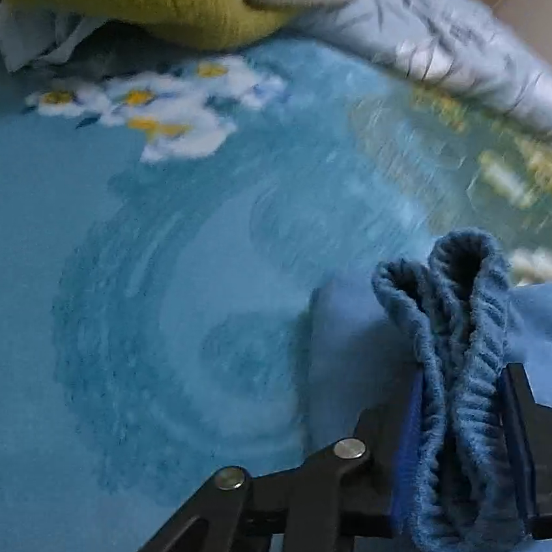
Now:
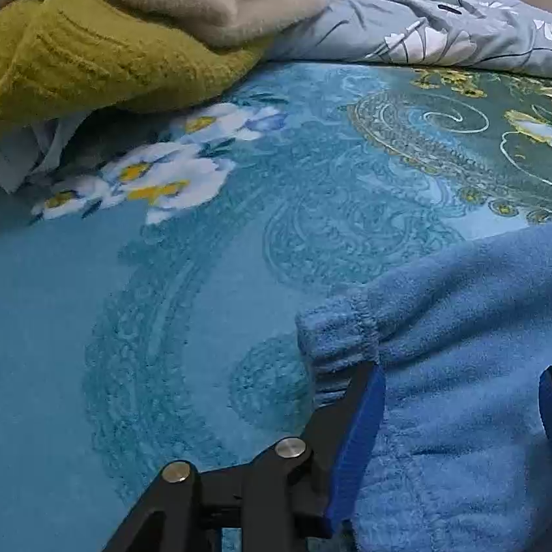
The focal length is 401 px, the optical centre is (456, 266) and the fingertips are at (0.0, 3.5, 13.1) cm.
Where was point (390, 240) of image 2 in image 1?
[362, 249]
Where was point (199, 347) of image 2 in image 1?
[178, 300]
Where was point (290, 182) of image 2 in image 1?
[284, 163]
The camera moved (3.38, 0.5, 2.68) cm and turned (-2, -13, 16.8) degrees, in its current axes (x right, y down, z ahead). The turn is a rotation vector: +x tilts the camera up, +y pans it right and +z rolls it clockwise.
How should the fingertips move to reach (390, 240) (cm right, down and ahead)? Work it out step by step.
Same point in image 1: (362, 249)
Lens distortion: small
With the camera's turn undone = (362, 249) rotated by (2, 13, -16.8) degrees = (450, 250)
Shift in x = 450 - 390 = 60 px
Pixels from centre = 450 - 456 = -6 px
Depth = (focal length × move right - pixels from centre × move ahead) / shift = (401 × 3.38 - (-6) × 2.68) / 60 = (1355.38 - (-16.08)) / 60 = 1371.46 / 60 = 22.9 cm
Right of the camera = (x - centre x) × depth / focal length = (390 - 456) × 22.9 / 401 = -3.8 cm
Down from the camera = (y - centre y) × depth / focal length = (240 - 266) × 22.9 / 401 = -1.5 cm
From the fingertips = (right, down, depth) - fingertips = (-3.8, -1.5, 22.9) - (0.0, 3.5, 13.1) = (-3.8, -5.0, 9.8) cm
Between the fingers? no
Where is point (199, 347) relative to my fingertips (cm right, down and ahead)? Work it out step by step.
Same point in image 1: (178, 300)
Lens distortion: large, but it mostly cancels out here
With the camera's turn undone = (178, 300) rotated by (2, 13, -16.8) degrees = (312, 340)
Shift in x = 312 - 199 = 113 px
Pixels from centre = 312 - 456 = -144 px
Depth = (focal length × move right - pixels from centre × move ahead) / shift = (401 × 3.38 - (-144) × 2.68) / 113 = (1355.38 - (-385.92)) / 113 = 1741.3 / 113 = 15.4 cm
Right of the camera ≈ -11.8 cm
Down from the camera ≈ 3.8 cm
From the fingertips = (right, down, depth) - fingertips = (-11.8, 3.8, 15.4) - (0.0, 3.5, 13.1) = (-11.8, 0.3, 2.3) cm
Between the fingers? no
